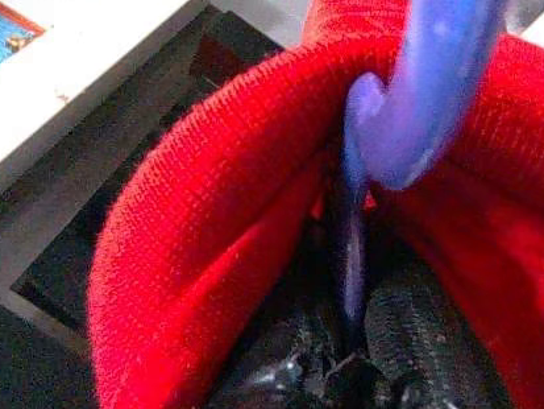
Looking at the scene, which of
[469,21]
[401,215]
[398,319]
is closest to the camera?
[469,21]

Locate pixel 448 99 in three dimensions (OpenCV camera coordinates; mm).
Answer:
(17, -10, 51)

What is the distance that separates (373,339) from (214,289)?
2.1cm

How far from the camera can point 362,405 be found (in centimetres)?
6.3

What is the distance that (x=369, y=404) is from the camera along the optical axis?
0.063 meters

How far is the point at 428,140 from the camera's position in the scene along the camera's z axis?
0.054 meters

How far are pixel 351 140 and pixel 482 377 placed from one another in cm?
3.2

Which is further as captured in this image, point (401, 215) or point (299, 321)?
point (401, 215)

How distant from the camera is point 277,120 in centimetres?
6.6

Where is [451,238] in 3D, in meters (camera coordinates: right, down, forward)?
(0.030, 0.006, 0.090)

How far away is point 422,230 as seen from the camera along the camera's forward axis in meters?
0.090

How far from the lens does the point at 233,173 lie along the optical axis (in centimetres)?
6.6

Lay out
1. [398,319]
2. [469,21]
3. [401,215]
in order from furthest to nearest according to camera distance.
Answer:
[401,215]
[398,319]
[469,21]

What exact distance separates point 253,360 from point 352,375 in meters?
0.012

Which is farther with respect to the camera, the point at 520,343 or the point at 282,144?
the point at 520,343

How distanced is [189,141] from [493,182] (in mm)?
45

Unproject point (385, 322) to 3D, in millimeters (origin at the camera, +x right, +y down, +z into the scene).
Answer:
(14, 15, 68)

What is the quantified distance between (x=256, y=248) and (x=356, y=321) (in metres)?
0.017

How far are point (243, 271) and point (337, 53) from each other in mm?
30

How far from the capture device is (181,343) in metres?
0.067

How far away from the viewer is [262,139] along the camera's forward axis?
0.215 feet

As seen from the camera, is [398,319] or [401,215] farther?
[401,215]

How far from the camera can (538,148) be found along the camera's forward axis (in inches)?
2.73
